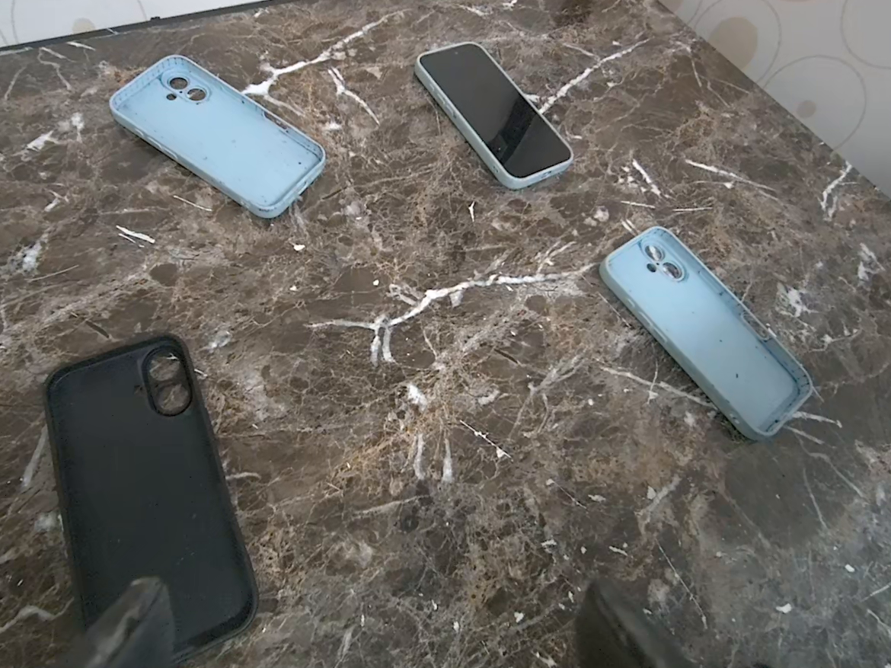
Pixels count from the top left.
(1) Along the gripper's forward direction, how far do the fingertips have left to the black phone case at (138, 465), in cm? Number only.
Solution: 14.1
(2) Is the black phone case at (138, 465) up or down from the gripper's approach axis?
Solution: down
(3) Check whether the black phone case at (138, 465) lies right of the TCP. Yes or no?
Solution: No
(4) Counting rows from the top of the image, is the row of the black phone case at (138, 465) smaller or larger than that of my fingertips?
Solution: Smaller
